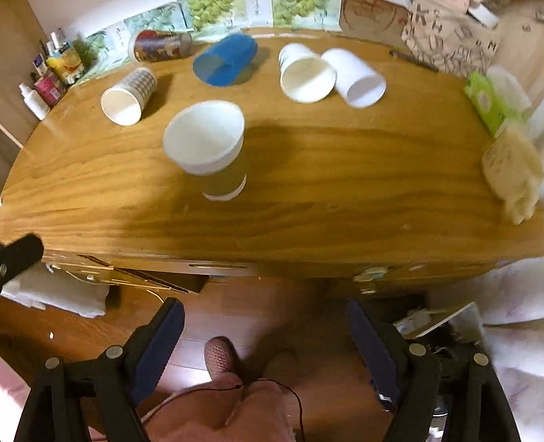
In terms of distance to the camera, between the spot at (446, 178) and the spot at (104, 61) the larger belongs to the spot at (104, 61).
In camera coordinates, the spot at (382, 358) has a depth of 7 centimeters.
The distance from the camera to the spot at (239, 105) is 31 centimeters.
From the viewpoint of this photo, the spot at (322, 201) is 25 centimeters away.
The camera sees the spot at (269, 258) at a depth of 23 centimeters.
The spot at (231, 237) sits 24 centimeters from the camera.
